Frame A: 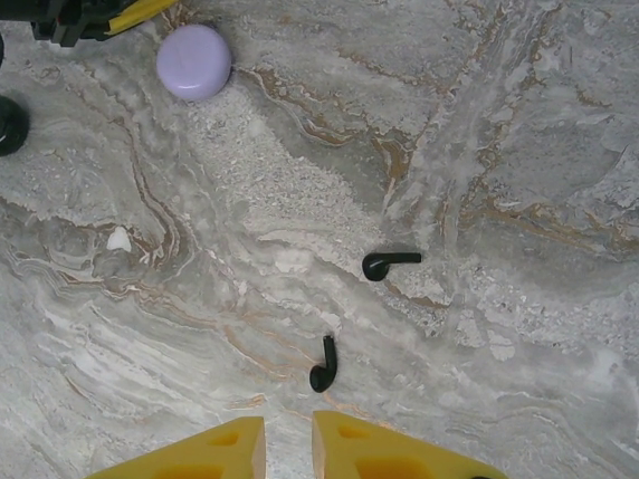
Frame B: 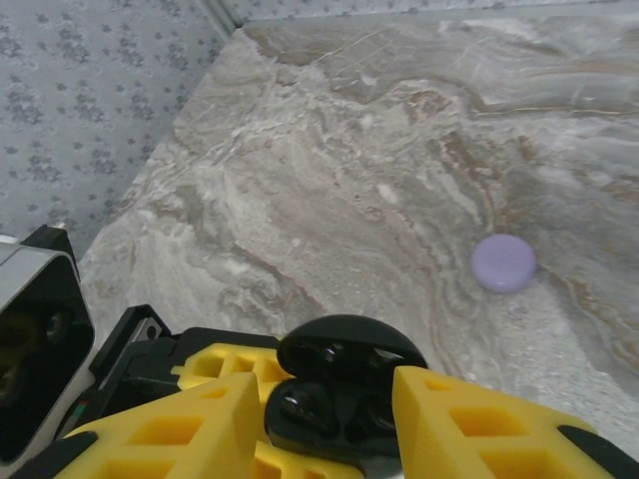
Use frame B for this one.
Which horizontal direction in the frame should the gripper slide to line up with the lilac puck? right
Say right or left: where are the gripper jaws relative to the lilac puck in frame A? right
